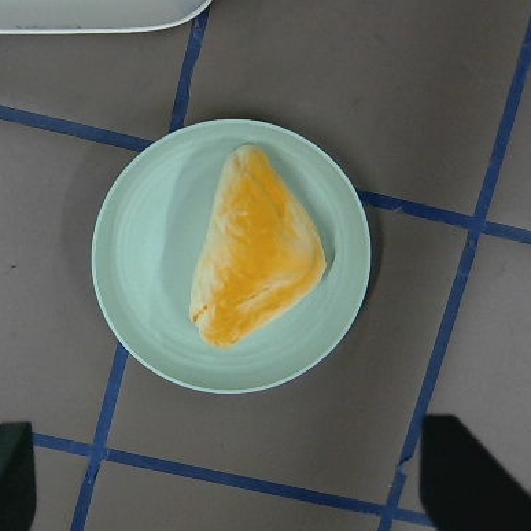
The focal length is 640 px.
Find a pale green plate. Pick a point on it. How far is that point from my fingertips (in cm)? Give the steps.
Where the fingertips would meet: pixel (222, 431), depth ≈ 16.0 cm
Pale green plate: pixel (152, 221), depth ≈ 46.3 cm
Forward = object depth - fingertip depth = 46.3 - 16.0 = 30.3 cm
Right of the fingertips ≈ -2.8 cm
Down from the fingertips ≈ -4.3 cm
Total distance = √(forward² + right² + down²) = √(30.3² + (-2.8)² + (-4.3)²) = 30.7 cm
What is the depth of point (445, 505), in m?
0.133
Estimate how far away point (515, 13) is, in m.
0.460
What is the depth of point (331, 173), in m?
0.448
